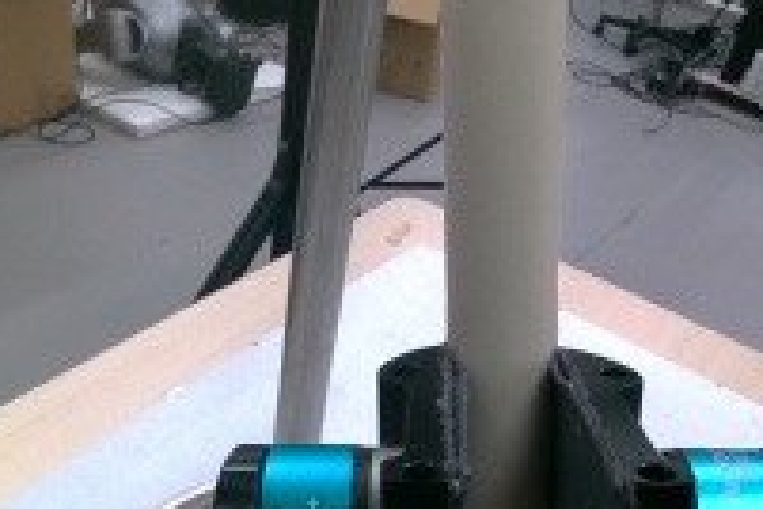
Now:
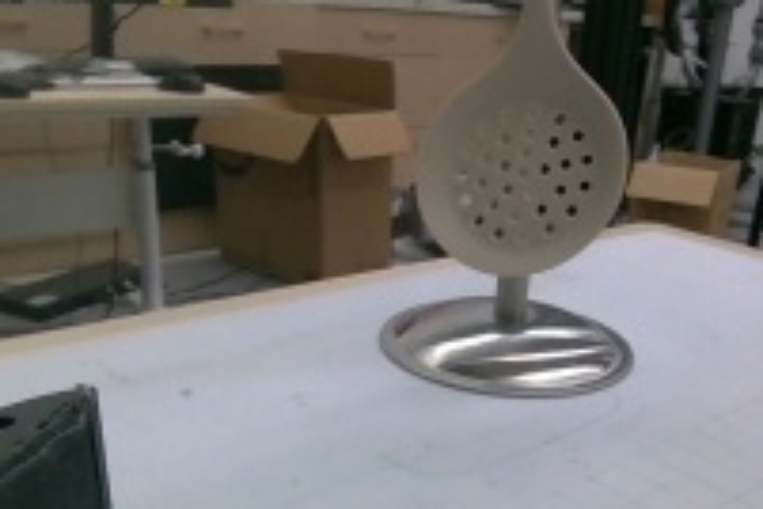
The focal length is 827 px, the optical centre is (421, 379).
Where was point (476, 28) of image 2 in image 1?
out of view
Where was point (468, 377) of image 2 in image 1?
out of view
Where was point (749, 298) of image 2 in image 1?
hidden
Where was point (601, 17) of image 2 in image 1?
out of view
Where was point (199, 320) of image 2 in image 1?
out of view
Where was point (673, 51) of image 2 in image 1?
out of view
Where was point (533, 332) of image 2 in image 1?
out of view
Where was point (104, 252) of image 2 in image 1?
out of view
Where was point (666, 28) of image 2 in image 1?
out of view
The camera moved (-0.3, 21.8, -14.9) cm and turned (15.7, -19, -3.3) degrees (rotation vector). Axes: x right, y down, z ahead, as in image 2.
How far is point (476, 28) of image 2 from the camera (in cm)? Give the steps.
Match in image 1: out of view, so can't triangulate
Estimated depth ≈ 304.3 cm
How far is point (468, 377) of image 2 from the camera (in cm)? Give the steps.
Match in image 1: out of view, so can't triangulate
Estimated depth ≈ 43.7 cm
